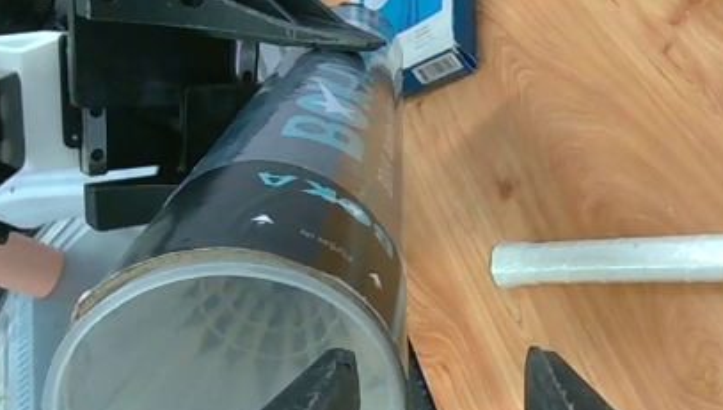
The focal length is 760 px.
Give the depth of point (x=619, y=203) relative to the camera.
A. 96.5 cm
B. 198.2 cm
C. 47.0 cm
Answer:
C. 47.0 cm
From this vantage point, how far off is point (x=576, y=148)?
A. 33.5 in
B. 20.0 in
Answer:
B. 20.0 in
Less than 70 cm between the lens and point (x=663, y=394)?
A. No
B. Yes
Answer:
B. Yes
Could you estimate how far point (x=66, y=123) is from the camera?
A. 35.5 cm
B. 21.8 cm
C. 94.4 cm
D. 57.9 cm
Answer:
A. 35.5 cm
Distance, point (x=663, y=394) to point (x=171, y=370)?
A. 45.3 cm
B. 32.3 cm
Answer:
B. 32.3 cm
